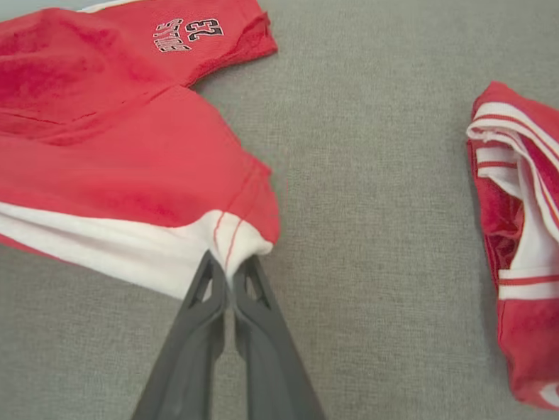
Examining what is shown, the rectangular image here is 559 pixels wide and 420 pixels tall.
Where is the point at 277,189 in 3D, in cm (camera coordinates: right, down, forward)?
(-0.2, -1.4, 23.7)

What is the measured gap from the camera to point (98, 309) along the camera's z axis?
0.681 feet

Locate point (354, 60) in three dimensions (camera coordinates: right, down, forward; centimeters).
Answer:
(5.7, -11.5, 29.0)

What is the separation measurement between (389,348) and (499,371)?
59mm

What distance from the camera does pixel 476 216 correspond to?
0.750ft

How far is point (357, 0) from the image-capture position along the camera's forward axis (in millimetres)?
331

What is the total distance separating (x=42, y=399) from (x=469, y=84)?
1.188 feet

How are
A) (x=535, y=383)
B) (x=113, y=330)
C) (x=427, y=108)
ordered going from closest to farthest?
(x=535, y=383)
(x=113, y=330)
(x=427, y=108)

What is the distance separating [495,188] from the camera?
0.221 m

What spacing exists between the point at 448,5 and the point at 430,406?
1.031 ft

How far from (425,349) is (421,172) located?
11.2 cm

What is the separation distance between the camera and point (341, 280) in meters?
0.212

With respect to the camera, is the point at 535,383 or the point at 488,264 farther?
the point at 488,264

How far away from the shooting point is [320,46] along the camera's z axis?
299 millimetres

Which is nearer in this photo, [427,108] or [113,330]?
[113,330]

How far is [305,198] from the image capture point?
235mm

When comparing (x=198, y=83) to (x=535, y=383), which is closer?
(x=535, y=383)

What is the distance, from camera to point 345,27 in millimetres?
311

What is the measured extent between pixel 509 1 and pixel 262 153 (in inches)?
10.36

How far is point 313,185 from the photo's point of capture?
0.785ft

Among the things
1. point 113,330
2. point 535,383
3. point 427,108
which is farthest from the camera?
point 427,108

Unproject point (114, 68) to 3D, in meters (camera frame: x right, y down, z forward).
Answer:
(-0.135, -0.116, 0.283)

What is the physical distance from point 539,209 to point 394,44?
17.2 cm
